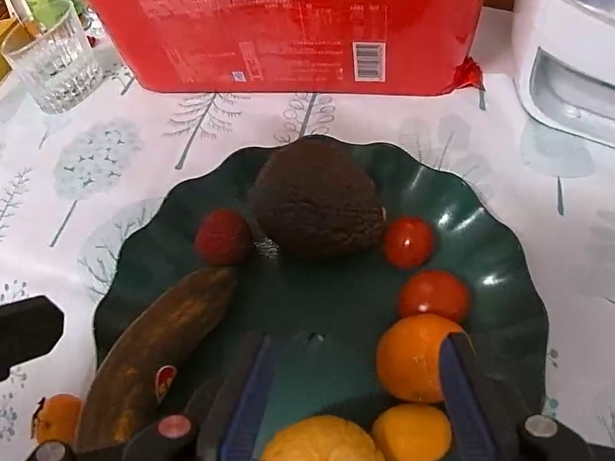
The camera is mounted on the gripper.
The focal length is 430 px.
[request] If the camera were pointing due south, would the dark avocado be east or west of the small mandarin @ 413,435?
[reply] East
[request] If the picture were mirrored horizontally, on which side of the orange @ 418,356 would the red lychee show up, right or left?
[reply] Right
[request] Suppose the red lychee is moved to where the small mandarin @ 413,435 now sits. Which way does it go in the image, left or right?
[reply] Right
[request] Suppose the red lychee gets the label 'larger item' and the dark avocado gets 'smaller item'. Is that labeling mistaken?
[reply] Yes
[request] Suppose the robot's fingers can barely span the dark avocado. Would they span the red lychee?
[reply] Yes
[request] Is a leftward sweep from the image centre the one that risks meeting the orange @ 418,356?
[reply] No
